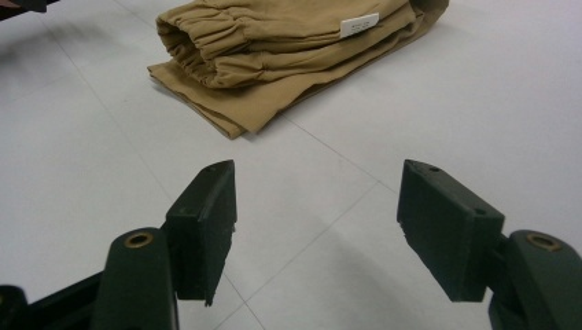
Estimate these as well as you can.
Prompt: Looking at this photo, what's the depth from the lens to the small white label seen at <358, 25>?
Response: I'd estimate 212 millimetres.

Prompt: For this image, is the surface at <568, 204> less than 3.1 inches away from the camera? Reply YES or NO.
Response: NO.

